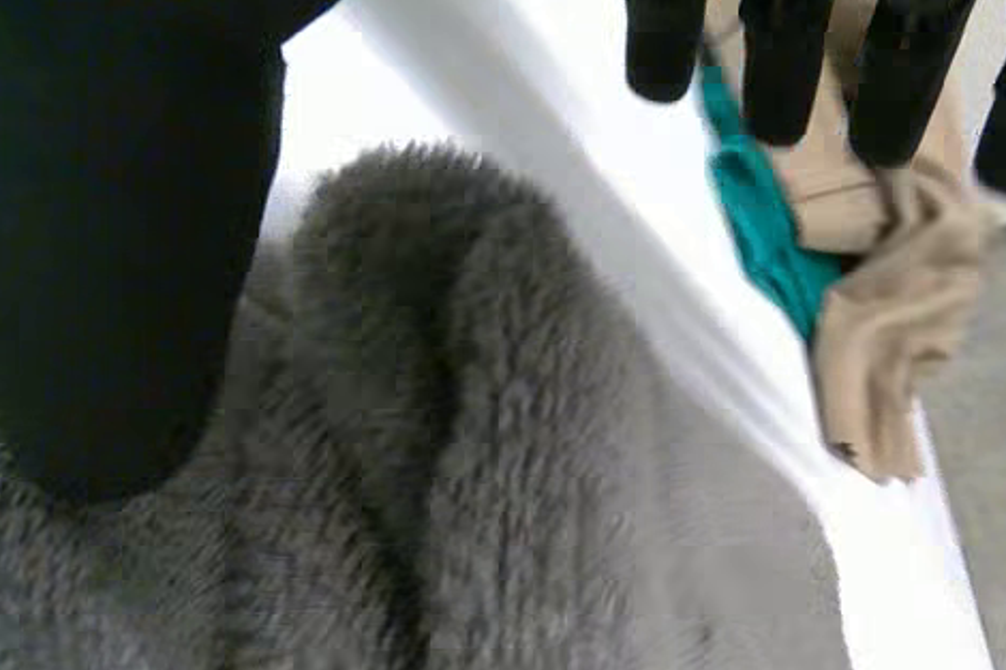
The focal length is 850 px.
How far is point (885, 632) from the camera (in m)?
0.454
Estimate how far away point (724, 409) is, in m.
0.371
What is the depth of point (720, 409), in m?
0.367
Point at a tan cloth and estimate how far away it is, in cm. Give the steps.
Pixel: (889, 324)
Edges: (797, 222), (963, 187)
Apparent span = √((963 - 797)² + (222 - 187)²) = 170 px
Actual span ≈ 9.9 cm
Distance = focal length × actual span / apparent span = 850 × 9.9 / 170 = 49.5 cm
